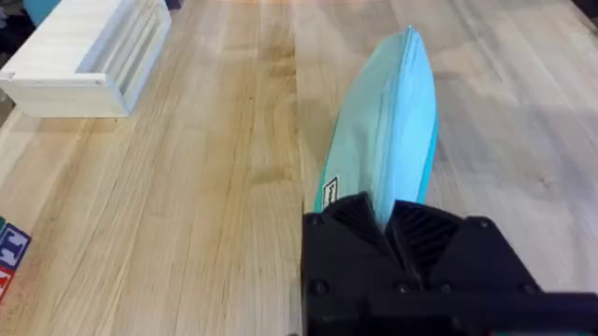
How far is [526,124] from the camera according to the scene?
1.100ft

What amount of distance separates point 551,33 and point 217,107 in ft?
1.38

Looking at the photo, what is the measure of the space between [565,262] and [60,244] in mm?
395

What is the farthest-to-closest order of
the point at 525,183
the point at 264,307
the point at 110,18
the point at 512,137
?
1. the point at 110,18
2. the point at 512,137
3. the point at 525,183
4. the point at 264,307

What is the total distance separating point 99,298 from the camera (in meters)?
0.25

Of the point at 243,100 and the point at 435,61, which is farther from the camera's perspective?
the point at 435,61

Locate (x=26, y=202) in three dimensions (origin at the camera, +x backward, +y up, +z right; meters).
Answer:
(-0.305, -0.028, -0.242)

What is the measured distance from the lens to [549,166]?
305 millimetres

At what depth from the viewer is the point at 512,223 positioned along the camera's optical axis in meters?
0.27

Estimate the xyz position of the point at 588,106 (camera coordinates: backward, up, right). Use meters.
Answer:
(-0.346, 0.066, 0.297)

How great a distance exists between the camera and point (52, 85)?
13.02 inches

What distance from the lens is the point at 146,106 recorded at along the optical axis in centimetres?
37.2

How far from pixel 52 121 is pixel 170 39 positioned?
17.5 cm

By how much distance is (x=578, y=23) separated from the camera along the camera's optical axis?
17.05 inches

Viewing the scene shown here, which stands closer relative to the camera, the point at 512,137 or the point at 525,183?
the point at 525,183

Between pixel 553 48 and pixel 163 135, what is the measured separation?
458mm

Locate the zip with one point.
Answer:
(391,121)

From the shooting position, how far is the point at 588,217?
0.899 ft
